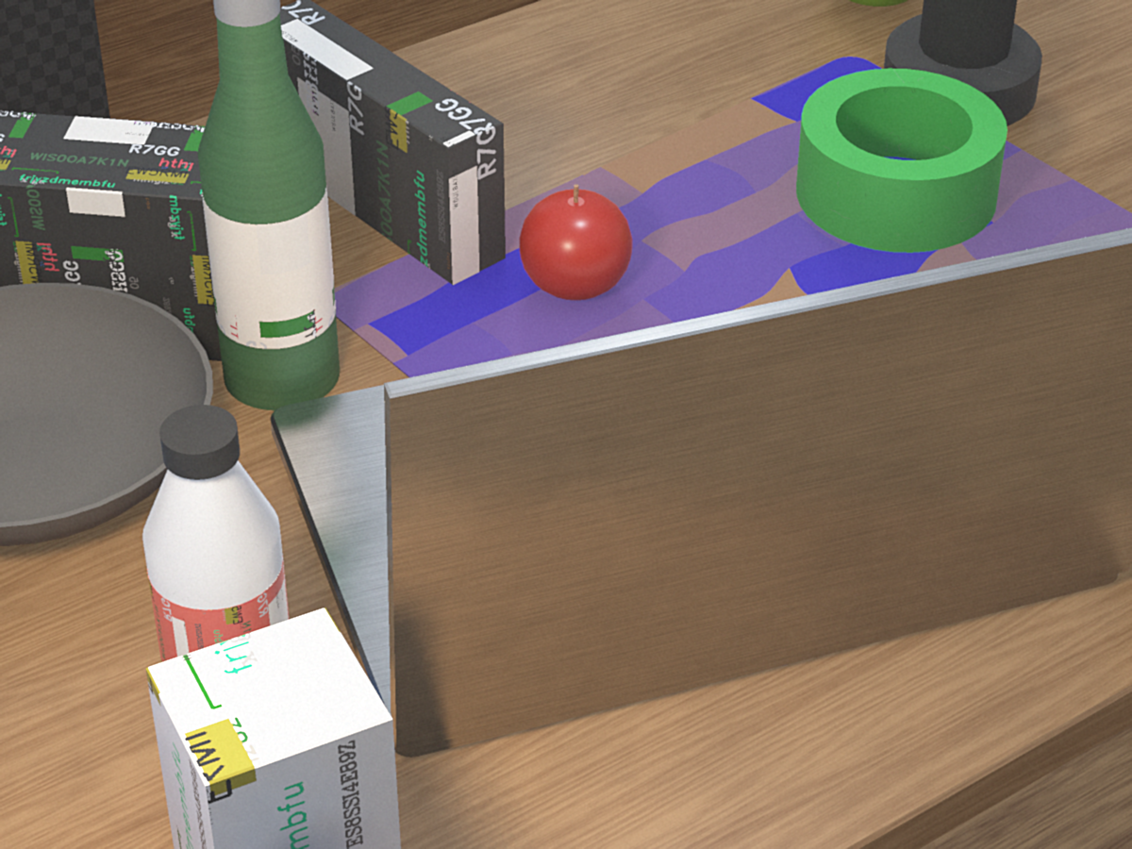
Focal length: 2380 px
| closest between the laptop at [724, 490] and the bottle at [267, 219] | The laptop. |
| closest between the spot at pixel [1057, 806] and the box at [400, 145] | The box at [400, 145]. |
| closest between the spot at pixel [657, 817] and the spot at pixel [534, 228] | The spot at pixel [657, 817]. |
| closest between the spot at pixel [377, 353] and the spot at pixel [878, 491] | The spot at pixel [878, 491]. |
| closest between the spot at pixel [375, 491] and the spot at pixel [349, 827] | The spot at pixel [349, 827]. |
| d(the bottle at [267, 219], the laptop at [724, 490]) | 294 mm. |
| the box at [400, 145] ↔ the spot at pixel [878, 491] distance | 388 mm. |
